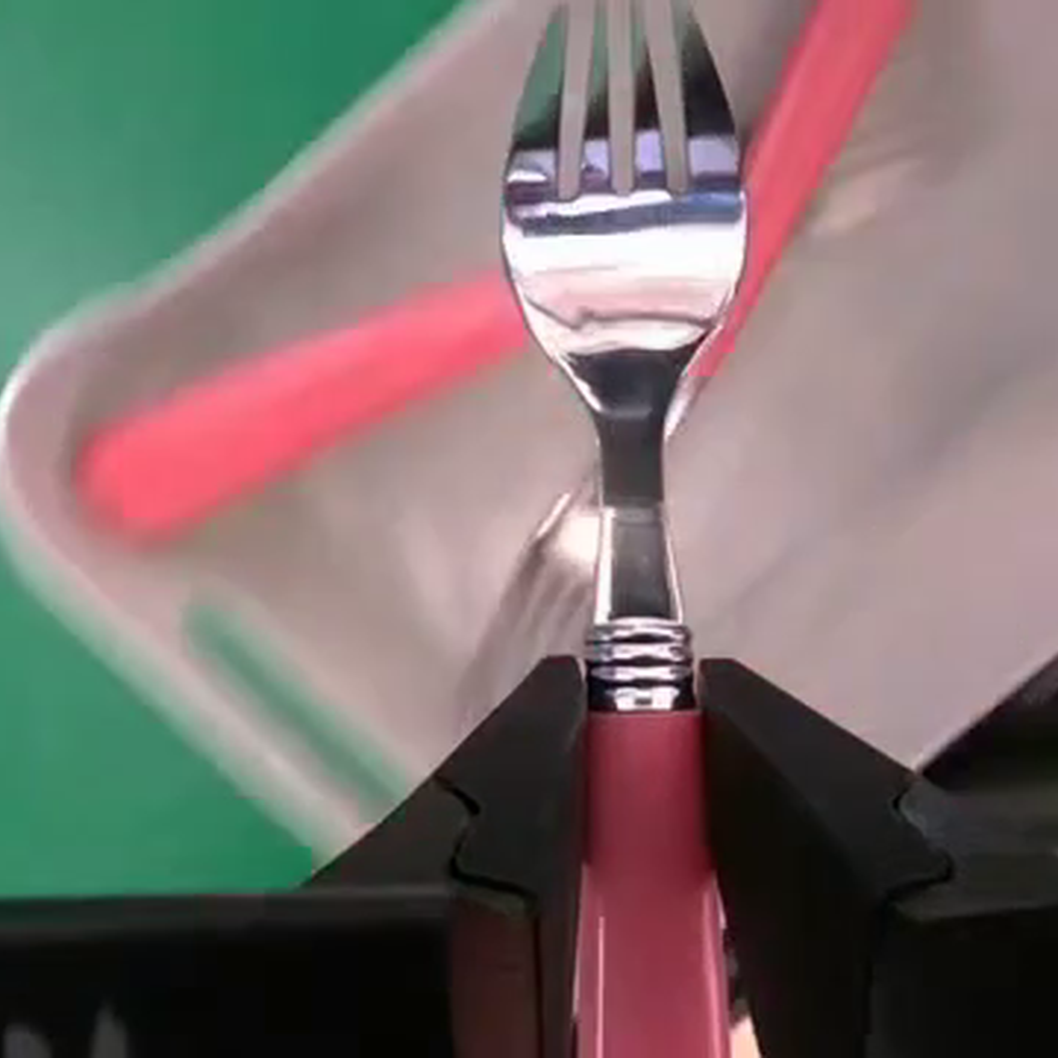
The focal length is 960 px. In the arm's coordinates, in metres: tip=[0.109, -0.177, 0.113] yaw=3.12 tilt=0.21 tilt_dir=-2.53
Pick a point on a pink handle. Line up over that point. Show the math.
Pink handle: pixel (653, 988)
Where the gripper would land: (643, 704)
Error right in the picture ≈ -0.006 m
Error up in the picture ≈ -0.015 m
Picture right, in the arm's axes = (cos(yaw), sin(yaw)) = (cos(3.12), sin(3.12)) = (-1.000, 0.022)
Picture up, in the arm's axes = (-sin(yaw), cos(yaw)) = (-0.022, -1.000)
Move = error right × picture right + error up × picture up = -0.006 × (-1.000, 0.022) + (-0.015) × (-0.022, -1.000) = (0.006, 0.015) m
Goal = tip + move = (0.109, -0.177) + (0.006, 0.015) = (0.115, -0.162) m
Distance to move = √(0.006² + 0.015²) = 0.016 m
Lined up already (within 0.02 m)? 0.016 < 0.02, so yes
